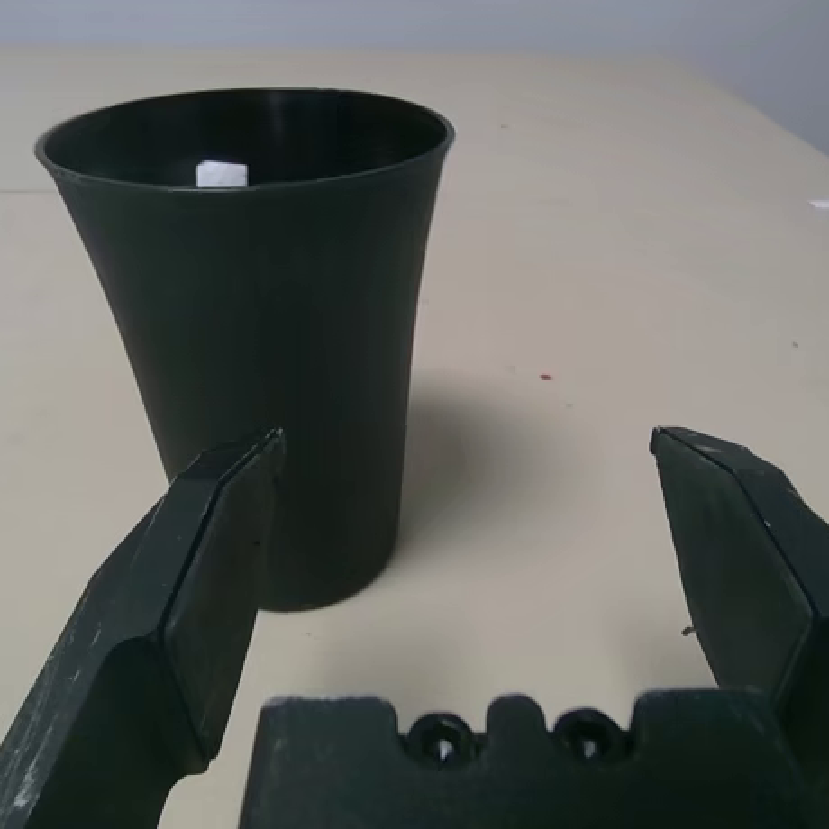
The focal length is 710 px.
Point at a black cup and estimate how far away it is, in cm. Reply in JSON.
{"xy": [262, 298], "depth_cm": 12.7}
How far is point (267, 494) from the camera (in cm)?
11.5
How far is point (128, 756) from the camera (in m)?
0.075
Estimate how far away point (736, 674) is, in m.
0.091
